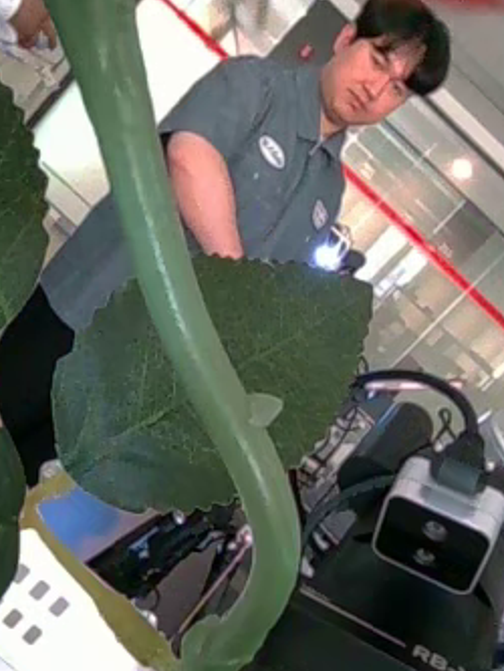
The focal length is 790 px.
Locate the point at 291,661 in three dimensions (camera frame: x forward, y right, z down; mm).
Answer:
(330, 16, 137)

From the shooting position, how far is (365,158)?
14.805ft

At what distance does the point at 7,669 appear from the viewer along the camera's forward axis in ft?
2.372

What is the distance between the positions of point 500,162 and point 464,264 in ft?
1.938

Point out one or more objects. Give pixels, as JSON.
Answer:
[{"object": "red flower", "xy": [121, 99]}]

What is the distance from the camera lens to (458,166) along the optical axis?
447.2 cm

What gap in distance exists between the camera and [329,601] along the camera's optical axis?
0.332 metres

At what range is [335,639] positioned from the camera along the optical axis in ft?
1.045

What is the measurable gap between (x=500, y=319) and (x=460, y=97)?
125.3 cm

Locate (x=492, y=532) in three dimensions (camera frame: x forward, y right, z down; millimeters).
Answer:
(294, 88, 73)

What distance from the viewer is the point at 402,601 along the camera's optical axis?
333 mm

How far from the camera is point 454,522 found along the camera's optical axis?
0.975 ft

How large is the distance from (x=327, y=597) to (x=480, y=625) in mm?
68

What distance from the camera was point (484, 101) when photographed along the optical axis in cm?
444.9
